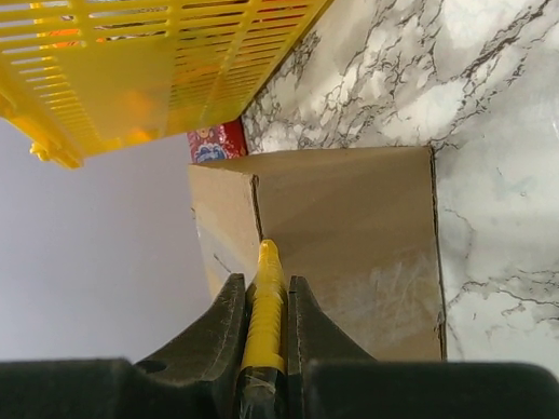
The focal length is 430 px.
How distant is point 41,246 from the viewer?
0.79 metres

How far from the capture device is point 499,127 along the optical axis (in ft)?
0.61

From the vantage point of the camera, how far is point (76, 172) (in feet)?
2.67

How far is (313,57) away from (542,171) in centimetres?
22.9

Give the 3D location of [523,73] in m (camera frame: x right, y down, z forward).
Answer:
(0.098, -0.055, 0.169)

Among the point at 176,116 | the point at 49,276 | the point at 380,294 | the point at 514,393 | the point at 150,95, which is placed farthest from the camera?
the point at 49,276

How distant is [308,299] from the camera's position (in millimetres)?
116

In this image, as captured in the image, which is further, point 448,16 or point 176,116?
point 176,116

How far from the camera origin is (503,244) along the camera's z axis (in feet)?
0.64

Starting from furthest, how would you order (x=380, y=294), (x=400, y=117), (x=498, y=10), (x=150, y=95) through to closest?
1. (x=150, y=95)
2. (x=400, y=117)
3. (x=380, y=294)
4. (x=498, y=10)

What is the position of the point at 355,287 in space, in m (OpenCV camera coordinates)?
(0.041, 0.042, 0.224)

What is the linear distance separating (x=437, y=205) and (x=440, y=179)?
16 mm

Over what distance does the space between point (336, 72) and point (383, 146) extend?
80 millimetres

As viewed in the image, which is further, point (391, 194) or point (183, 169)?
point (183, 169)

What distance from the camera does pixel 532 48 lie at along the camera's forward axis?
0.537 feet

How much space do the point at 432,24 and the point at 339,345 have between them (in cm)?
18.9

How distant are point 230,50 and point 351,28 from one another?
97mm

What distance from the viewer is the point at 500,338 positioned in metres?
0.20

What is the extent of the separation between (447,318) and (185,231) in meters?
0.69

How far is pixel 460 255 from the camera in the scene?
0.22 metres

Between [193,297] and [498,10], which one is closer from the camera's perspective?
[498,10]

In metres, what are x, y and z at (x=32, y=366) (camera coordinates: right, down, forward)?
(-0.021, 0.013, 0.035)

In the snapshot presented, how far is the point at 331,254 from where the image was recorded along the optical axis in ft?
0.71
